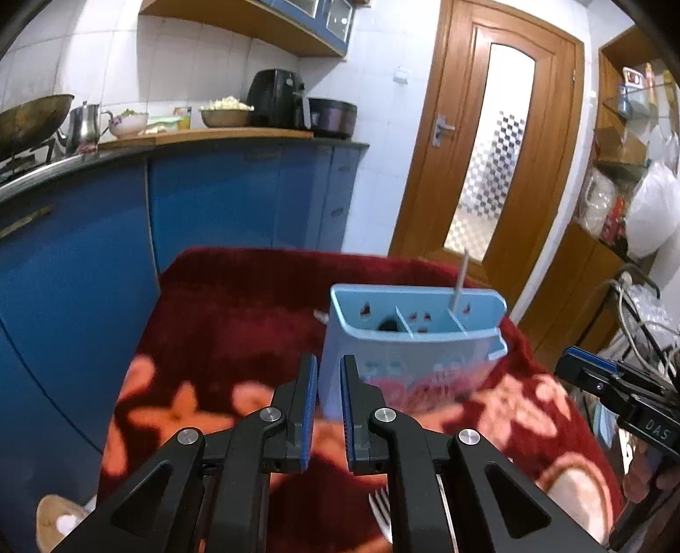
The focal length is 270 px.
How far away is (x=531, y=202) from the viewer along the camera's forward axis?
3.789 feet

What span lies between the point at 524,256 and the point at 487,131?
2.348 ft

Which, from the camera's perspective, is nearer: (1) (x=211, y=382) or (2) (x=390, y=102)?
(1) (x=211, y=382)

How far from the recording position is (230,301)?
1.112 feet

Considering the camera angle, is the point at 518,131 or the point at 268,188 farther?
the point at 518,131

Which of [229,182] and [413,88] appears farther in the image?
[413,88]

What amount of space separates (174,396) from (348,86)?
1.630m

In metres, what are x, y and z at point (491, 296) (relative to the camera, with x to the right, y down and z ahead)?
(0.169, 0.020, 0.268)

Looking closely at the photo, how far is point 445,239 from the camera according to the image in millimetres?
1459

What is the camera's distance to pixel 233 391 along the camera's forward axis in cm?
24.0

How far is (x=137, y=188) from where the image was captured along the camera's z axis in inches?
15.31

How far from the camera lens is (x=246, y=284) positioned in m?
0.380

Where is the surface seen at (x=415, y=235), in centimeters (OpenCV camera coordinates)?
(43.9, -23.8, 152.0)

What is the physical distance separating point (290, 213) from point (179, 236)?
49.6cm

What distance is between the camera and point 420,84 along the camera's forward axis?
1.136 metres

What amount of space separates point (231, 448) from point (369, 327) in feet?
0.654

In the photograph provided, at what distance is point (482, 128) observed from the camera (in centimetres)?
112.5

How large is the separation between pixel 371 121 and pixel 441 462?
1.578 meters

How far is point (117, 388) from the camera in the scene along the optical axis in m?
0.440

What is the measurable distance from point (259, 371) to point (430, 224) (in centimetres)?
139.4

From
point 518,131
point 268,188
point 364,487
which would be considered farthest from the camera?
point 518,131

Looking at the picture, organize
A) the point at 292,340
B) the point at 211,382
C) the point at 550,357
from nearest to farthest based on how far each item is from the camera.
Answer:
the point at 211,382, the point at 292,340, the point at 550,357

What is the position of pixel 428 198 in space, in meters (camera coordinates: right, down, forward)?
(0.491, -0.434, 1.401)
